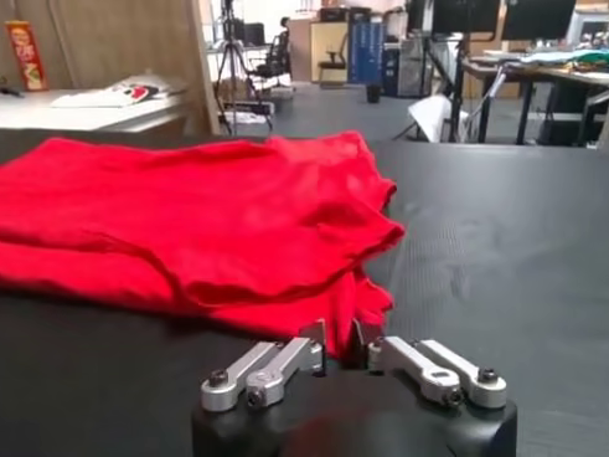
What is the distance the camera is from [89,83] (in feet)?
5.078

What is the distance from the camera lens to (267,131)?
14.409 ft

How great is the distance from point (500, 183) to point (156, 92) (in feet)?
3.293

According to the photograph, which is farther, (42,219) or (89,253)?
(42,219)

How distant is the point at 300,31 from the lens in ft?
22.668

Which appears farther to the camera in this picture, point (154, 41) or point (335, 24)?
point (335, 24)

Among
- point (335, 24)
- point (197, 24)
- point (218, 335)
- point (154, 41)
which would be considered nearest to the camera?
point (218, 335)

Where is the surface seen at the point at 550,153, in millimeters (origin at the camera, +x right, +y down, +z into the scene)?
(326, -100, 528)

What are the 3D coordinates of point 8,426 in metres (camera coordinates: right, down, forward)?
(-0.139, 0.093, 0.194)

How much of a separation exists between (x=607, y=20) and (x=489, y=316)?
18.662ft

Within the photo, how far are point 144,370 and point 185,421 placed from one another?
4.5cm

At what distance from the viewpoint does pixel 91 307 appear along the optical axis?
0.273m

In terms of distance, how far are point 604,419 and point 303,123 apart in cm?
470.7

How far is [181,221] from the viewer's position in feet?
1.174

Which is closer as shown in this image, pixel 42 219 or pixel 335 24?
pixel 42 219

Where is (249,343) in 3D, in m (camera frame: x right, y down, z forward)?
(-0.034, 0.071, 0.253)

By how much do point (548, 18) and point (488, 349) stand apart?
396.5 cm

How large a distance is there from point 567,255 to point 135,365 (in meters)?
0.309

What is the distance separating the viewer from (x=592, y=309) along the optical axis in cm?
24.6

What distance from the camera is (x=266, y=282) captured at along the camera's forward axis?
10.32 inches

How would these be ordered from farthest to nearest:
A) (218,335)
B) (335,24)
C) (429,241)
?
(335,24) > (429,241) > (218,335)

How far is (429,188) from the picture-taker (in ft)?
1.426

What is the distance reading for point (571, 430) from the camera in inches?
6.83
